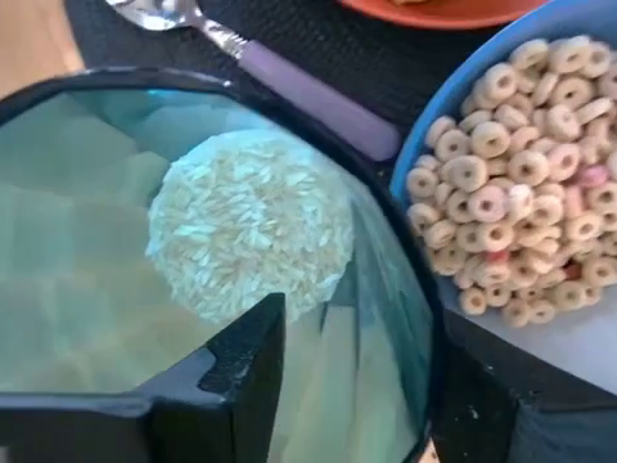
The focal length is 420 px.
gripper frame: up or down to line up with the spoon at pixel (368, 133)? Go up.
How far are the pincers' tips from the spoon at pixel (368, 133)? It measures 115 mm.
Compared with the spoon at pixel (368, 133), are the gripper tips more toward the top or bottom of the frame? The gripper tips are nearer the bottom of the frame than the spoon at pixel (368, 133).
